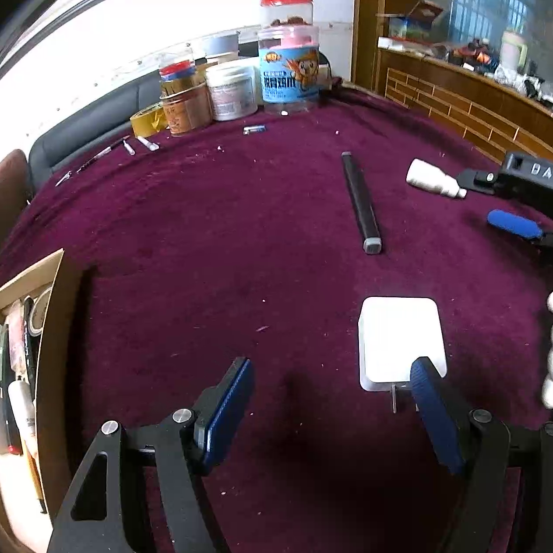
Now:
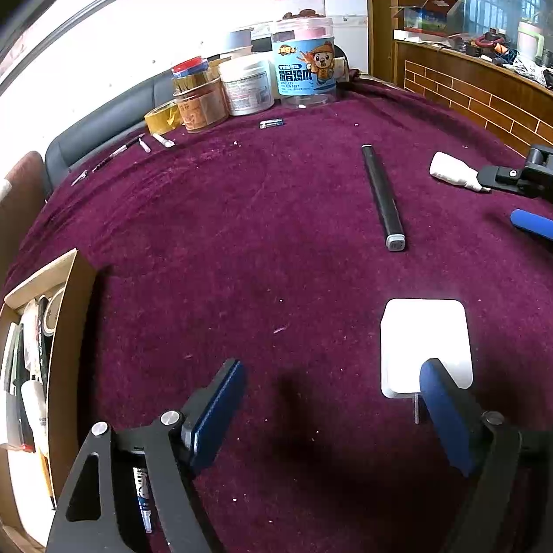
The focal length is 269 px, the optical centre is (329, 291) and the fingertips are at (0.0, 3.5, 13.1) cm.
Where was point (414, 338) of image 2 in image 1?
[392, 334]
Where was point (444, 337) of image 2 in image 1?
[419, 332]
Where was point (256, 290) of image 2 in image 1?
[240, 290]
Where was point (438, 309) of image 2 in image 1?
[412, 307]
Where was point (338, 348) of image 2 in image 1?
[318, 345]
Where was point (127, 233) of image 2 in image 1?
[112, 234]
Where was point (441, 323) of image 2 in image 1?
[416, 320]
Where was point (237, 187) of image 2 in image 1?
[222, 191]
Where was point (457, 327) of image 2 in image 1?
[431, 323]
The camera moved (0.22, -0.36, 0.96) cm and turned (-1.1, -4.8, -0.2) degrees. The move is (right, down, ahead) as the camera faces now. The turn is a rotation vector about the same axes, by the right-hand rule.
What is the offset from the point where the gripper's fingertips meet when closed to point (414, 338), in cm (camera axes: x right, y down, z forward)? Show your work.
Match in image 1: (392, 334)
Lens distortion: small
Without the rotation = (392, 334) rotated by (1.1, 4.8, 0.2) degrees = (416, 330)
Parallax in y = 330 - 338 = -8 px, too small to triangulate
Depth: about 13.0 cm
Right of the camera: about 4.3 cm
Down from the camera: about 2.3 cm
Offset = (right, down, depth) - fingertips = (4.3, 2.3, 13.0) - (0.0, 3.5, 13.1) = (4.3, -1.2, -0.1) cm
Between the fingers? maybe
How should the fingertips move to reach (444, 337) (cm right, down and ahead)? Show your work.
Match in image 1: (419, 332)
Lens distortion: small
Without the rotation = (419, 332) rotated by (1.1, 4.8, 0.2) degrees = (444, 328)
Parallax in y = 328 - 337 = -9 px, too small to triangulate
Depth: about 12.9 cm
Right of the camera: about 6.0 cm
Down from the camera: about 2.4 cm
Offset = (right, down, depth) - fingertips = (6.0, 2.4, 12.9) - (0.0, 3.5, 13.1) = (6.0, -1.1, -0.2) cm
Between the fingers? no
